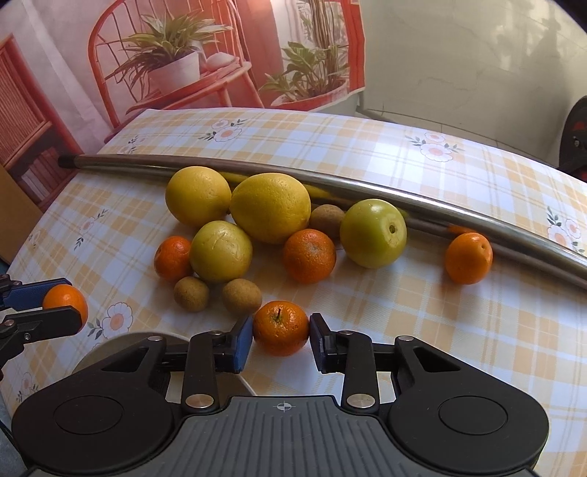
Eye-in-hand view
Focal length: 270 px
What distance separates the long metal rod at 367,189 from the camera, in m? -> Approximately 0.201 meters
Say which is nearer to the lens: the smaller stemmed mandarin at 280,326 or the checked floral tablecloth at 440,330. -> The smaller stemmed mandarin
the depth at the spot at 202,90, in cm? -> Approximately 62.3 centimeters
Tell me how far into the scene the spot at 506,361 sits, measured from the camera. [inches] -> Approximately 5.2 inches
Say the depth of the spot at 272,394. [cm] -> Approximately 15.9 centimeters
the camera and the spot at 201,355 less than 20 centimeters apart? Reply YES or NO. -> YES
